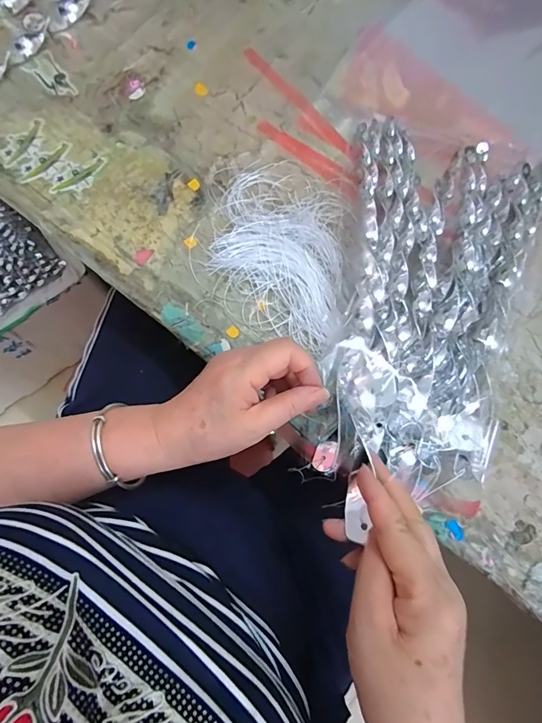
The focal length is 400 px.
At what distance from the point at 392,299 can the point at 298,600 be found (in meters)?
0.287

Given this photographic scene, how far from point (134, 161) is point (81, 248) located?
108 millimetres

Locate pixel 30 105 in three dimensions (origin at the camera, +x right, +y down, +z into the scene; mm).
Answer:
(-250, -266, 429)

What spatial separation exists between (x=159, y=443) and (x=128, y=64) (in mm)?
419

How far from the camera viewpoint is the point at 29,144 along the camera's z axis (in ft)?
1.374

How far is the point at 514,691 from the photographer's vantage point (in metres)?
0.890

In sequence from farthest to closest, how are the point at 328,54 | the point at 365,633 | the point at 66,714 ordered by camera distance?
the point at 328,54 > the point at 365,633 > the point at 66,714

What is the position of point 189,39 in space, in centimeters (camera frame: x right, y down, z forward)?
(-8.9, -35.3, 45.8)

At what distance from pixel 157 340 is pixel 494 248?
35.5cm

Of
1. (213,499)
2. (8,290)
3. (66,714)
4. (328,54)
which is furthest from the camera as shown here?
(8,290)

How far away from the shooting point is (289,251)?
0.391 metres

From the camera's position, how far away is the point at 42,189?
406mm

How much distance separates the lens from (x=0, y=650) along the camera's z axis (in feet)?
0.510

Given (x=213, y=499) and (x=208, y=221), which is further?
(x=208, y=221)

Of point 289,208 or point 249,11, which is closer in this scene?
point 289,208

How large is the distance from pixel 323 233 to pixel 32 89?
34.4 centimetres

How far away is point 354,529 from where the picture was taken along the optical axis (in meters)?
0.257

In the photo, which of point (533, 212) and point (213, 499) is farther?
point (533, 212)

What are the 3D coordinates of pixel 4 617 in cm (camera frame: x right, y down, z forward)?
(-11.2, 10.8, 16.4)

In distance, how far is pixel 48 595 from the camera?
7.12 inches

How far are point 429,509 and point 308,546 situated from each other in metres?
0.122

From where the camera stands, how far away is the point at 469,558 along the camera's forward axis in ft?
1.103

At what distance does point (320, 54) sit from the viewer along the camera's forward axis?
0.460 m
